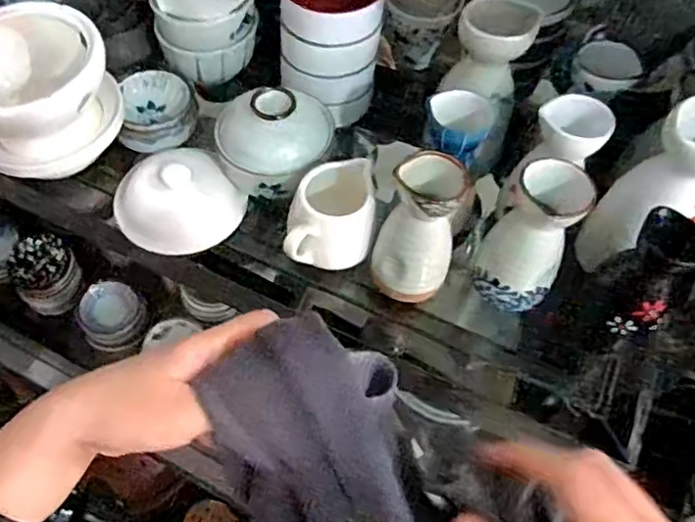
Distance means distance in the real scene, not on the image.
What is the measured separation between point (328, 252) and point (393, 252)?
0.178 ft

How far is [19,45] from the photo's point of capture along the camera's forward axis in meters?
0.544

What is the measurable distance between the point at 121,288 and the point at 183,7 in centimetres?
40.8

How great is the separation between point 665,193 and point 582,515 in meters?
0.290

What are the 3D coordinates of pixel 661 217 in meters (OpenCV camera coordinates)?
(0.206, -0.030, 0.448)

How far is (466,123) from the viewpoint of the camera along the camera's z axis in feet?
1.675

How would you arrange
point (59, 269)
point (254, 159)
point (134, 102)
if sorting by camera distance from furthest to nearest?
point (59, 269) > point (134, 102) > point (254, 159)

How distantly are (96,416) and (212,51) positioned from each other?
433 millimetres

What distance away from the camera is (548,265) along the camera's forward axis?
1.640ft

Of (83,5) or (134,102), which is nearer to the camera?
(134,102)

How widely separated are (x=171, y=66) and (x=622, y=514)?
553 mm

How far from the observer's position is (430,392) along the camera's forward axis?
0.657 meters

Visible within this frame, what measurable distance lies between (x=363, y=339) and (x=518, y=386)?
0.154m

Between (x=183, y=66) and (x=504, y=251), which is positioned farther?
(x=183, y=66)

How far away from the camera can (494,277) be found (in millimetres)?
513

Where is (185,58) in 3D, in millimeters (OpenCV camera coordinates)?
(-167, -209, 615)

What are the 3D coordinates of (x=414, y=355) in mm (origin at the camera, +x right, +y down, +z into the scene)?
(65, 95, 657)

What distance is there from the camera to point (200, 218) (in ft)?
1.830

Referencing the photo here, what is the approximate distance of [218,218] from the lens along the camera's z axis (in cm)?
56.4

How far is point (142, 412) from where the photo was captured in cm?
29.1

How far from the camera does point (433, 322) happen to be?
2.122 ft

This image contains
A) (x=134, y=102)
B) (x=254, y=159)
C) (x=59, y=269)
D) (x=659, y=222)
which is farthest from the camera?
(x=59, y=269)

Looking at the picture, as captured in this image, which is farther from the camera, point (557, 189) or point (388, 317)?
point (388, 317)
